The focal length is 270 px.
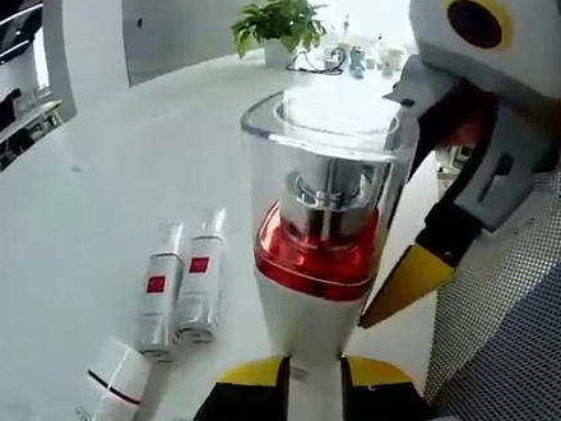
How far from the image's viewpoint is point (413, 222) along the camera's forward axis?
267 millimetres

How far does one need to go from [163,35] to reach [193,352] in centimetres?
329.0

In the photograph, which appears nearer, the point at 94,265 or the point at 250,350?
the point at 250,350

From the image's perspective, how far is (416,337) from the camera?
0.170 meters

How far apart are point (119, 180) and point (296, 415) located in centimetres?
38.5

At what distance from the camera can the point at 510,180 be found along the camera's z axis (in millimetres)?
81

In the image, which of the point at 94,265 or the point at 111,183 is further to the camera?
the point at 111,183

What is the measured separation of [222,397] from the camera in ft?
0.227

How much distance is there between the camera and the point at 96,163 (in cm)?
41.6

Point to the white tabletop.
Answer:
(56, 230)

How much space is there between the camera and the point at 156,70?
2663mm

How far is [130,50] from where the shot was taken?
254.0 cm

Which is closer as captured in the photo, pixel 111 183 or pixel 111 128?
pixel 111 183

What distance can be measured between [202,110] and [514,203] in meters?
0.610

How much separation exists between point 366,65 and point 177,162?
1.053 metres

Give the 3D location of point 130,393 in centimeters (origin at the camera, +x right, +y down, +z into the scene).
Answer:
(-10.3, 11.4, 12.6)

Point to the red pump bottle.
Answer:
(318,236)

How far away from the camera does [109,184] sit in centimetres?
35.5

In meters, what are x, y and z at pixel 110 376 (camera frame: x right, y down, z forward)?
(-0.118, 0.105, 0.127)
